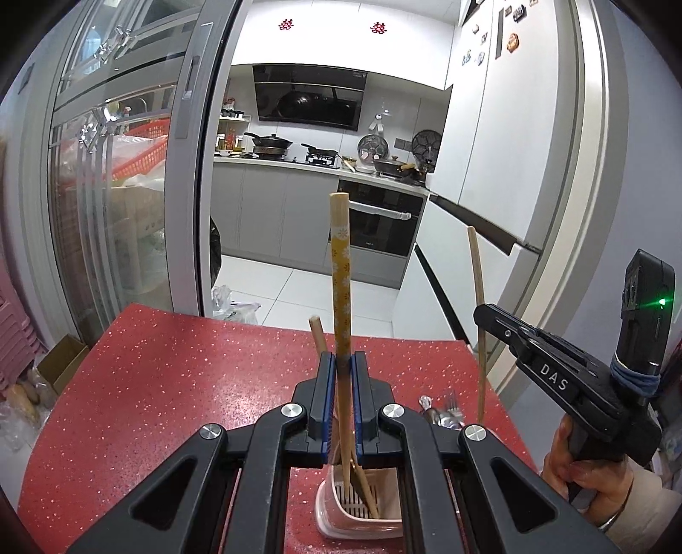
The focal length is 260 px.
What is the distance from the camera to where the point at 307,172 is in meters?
1.622

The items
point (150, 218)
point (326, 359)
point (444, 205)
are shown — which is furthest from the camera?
point (444, 205)

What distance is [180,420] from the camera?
0.870ft

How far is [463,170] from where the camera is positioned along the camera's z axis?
2.575 ft

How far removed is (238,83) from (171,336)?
238.0cm

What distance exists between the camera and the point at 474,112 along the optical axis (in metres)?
0.693

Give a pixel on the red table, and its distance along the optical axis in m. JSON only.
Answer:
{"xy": [171, 384], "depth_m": 0.308}

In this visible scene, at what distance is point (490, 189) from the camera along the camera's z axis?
590 mm

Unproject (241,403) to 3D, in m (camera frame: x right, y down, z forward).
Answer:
(-0.141, 0.155, 0.320)

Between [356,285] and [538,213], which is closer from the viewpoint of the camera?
[538,213]

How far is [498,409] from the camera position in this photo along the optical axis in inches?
14.69

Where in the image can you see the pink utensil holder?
(362,512)

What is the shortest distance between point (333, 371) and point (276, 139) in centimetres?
202.3

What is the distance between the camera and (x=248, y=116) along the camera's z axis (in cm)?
180.9

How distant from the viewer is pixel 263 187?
5.531 ft

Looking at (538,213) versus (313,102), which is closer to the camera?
(538,213)

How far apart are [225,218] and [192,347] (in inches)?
66.70

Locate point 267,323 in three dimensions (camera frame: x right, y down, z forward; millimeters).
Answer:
(-406, 172, 1345)

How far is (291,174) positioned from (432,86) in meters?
1.189

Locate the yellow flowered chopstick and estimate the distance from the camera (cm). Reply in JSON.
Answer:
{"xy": [341, 264], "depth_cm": 9.9}
